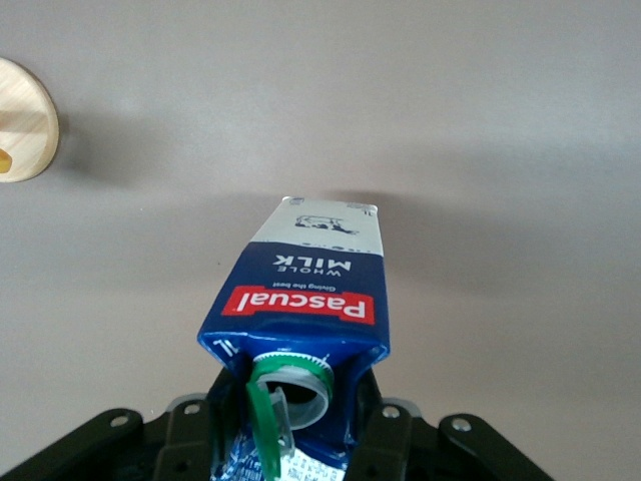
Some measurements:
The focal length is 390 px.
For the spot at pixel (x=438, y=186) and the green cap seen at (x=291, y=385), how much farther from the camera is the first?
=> 27.4 centimetres
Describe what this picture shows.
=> A black gripper holds an open blue and white Pascual whole milk carton over a plain grey surface, with part of a round wooden object at the left edge.
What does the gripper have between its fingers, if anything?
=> It is holding a carton of Pascual whole milk.
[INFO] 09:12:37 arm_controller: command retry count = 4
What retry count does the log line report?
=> 4 retries
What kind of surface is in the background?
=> A plain, light grey surface
